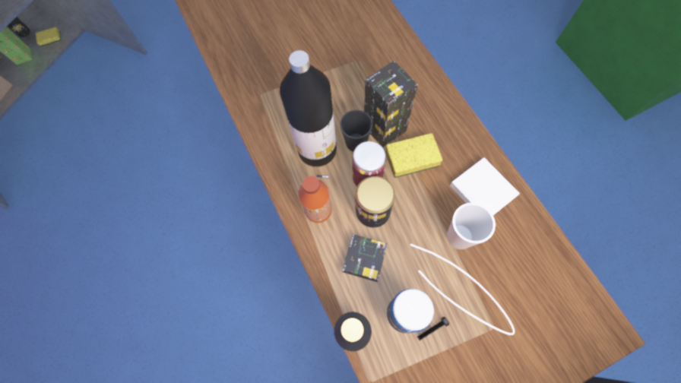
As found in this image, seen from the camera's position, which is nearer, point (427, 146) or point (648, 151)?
point (427, 146)

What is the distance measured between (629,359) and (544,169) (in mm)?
707

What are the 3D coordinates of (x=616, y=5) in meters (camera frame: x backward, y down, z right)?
(-1.451, -0.670, 0.997)

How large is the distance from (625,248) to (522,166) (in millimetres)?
458

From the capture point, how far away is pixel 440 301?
2.570 ft

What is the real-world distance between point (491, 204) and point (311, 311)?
0.83m

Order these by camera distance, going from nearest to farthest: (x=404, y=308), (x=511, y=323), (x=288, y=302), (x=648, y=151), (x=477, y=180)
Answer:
(x=404, y=308)
(x=511, y=323)
(x=477, y=180)
(x=288, y=302)
(x=648, y=151)

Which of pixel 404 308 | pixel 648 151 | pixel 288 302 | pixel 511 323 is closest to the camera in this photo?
pixel 404 308

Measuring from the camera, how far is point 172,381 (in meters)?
1.36

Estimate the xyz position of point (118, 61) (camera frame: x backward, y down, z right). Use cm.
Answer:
(-183.8, -59.6, -101.6)

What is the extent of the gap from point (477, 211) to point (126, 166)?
1.45 m

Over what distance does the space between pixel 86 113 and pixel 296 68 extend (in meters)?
1.54

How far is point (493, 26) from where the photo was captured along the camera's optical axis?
6.009 ft

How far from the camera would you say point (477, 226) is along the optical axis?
0.79m

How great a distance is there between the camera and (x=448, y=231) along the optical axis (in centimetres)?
81.1

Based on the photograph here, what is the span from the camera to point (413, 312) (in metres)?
0.66

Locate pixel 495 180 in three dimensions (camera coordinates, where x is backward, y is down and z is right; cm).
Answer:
(-84.2, -2.3, 32.4)

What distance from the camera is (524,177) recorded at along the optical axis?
1573mm

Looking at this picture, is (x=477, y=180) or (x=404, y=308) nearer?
(x=404, y=308)

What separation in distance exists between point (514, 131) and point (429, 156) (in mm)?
961

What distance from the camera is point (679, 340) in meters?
1.35

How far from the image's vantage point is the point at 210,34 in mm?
1032

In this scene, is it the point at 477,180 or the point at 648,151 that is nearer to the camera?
the point at 477,180
